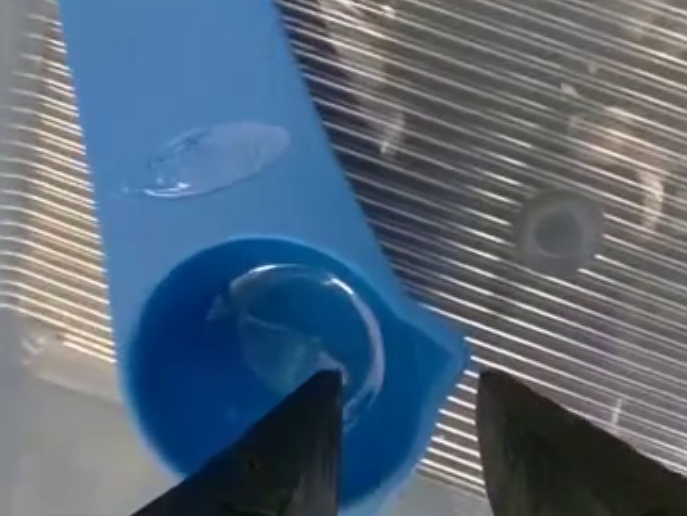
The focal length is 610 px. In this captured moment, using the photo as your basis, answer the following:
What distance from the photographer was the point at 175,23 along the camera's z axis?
0.098 meters

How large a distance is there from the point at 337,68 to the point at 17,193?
7.2cm

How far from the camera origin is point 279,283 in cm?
11.2

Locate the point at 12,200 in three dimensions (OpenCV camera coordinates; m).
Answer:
(-0.069, -0.012, 0.129)

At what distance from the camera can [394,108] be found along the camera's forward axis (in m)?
0.111

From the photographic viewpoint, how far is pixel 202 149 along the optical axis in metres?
0.098

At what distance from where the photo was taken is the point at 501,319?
117 mm

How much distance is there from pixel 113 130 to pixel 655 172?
91 mm

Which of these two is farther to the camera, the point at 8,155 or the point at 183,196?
the point at 8,155

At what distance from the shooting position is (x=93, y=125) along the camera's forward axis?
9.9 centimetres

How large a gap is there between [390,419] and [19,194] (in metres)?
0.089

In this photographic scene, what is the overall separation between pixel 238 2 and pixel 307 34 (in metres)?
0.016

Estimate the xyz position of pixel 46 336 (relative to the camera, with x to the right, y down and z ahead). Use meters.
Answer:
(-0.066, 0.017, 0.135)

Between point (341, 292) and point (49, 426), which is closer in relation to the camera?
point (341, 292)

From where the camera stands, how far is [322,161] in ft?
0.319

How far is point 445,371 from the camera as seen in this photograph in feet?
0.327

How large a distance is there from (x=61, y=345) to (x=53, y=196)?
1.31 inches

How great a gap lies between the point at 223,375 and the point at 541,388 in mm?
62

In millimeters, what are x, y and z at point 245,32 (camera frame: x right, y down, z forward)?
(-15, -35, 98)

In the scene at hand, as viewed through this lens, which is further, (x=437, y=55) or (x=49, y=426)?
(x=49, y=426)

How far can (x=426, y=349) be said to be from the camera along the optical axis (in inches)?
3.95
